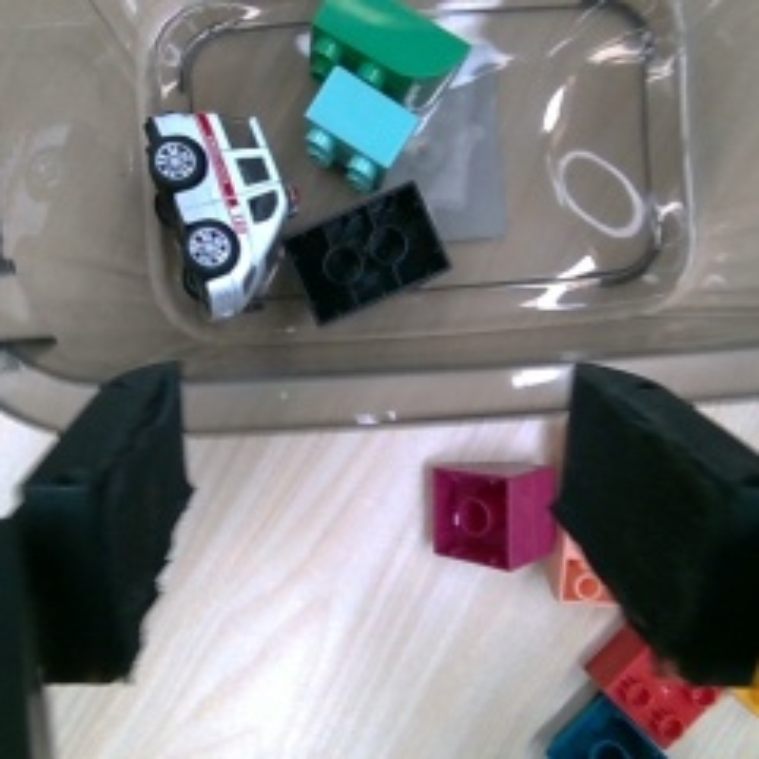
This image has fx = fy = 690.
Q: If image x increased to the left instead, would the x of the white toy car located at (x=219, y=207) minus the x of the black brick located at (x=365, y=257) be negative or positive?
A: positive
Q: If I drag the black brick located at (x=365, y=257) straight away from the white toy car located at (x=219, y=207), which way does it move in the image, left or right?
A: right
